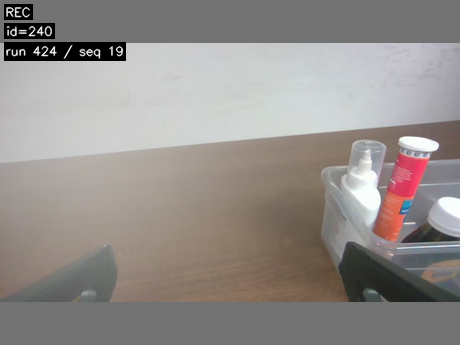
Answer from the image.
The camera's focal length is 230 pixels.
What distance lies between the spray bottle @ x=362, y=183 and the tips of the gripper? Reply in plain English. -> Distance from the claw tips to the spray bottle @ x=362, y=183 is estimated at 20.4 centimetres.
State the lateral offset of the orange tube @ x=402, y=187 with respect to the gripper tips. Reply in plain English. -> The left-right offset of the orange tube @ x=402, y=187 with respect to the end effector is 19.7 centimetres to the right.
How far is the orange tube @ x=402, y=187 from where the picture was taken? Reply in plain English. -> From where the picture was taken, the orange tube @ x=402, y=187 is about 26.5 centimetres away.
